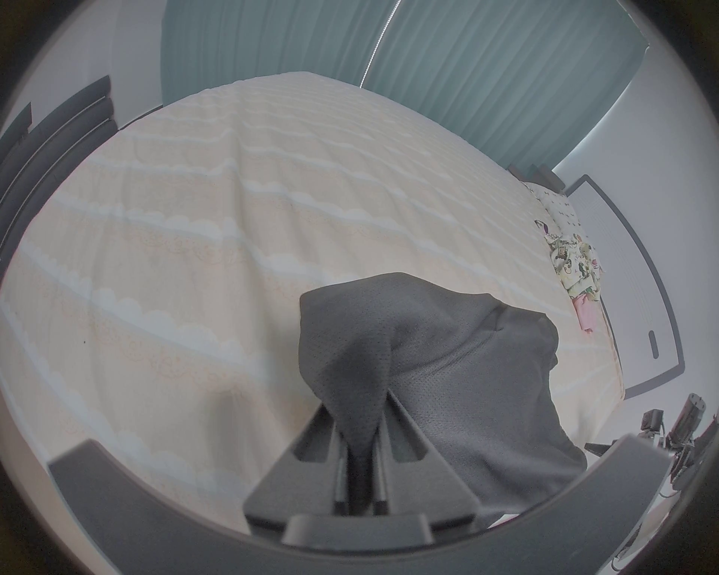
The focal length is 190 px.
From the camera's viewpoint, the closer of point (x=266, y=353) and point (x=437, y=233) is point (x=266, y=353).
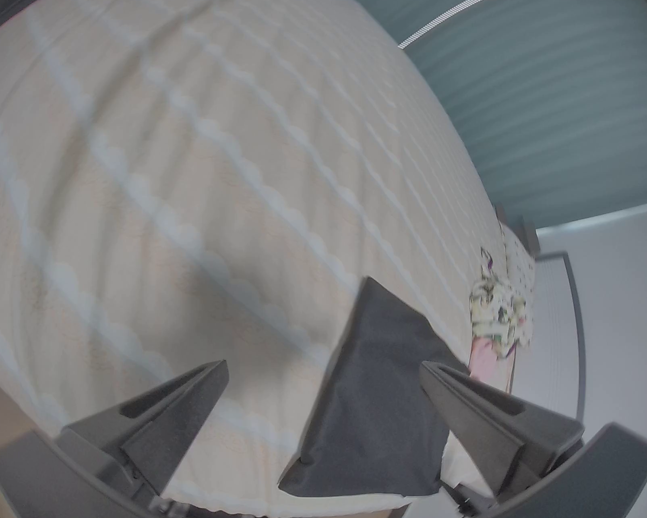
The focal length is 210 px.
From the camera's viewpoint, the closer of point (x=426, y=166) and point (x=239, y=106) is point (x=239, y=106).
